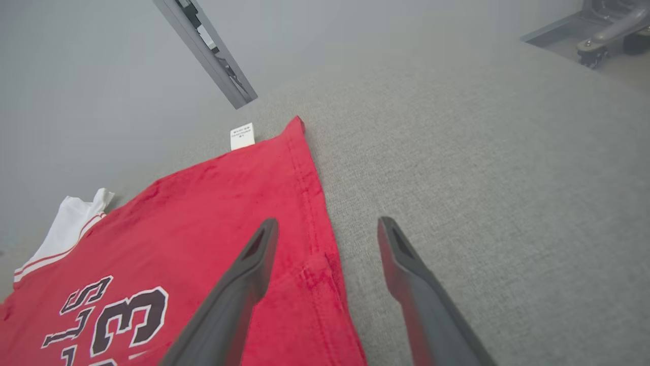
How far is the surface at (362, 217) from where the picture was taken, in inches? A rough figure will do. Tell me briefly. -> The surface at (362, 217) appears at a camera distance of 7 inches.
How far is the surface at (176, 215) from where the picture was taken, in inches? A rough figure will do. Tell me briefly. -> The surface at (176, 215) appears at a camera distance of 9 inches.
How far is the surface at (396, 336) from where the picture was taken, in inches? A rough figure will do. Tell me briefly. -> The surface at (396, 336) appears at a camera distance of 5 inches.
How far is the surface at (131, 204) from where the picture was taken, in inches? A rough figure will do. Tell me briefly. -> The surface at (131, 204) appears at a camera distance of 11 inches.
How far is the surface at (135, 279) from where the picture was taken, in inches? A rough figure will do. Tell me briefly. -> The surface at (135, 279) appears at a camera distance of 8 inches.
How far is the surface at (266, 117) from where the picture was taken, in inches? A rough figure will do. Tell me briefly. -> The surface at (266, 117) appears at a camera distance of 12 inches.
